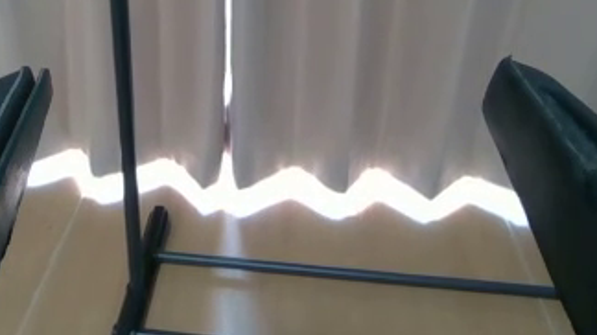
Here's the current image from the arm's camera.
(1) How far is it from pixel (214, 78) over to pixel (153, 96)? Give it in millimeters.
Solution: Around 136 millimeters.
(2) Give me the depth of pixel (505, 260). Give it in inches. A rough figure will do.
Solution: Around 43 inches.
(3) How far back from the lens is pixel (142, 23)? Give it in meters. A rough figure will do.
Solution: Around 0.97 meters.
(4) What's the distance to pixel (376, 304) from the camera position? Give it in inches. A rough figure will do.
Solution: Around 40 inches.
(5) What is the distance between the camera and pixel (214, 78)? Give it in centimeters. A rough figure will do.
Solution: Around 102 centimeters.
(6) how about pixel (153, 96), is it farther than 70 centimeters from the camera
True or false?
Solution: True.
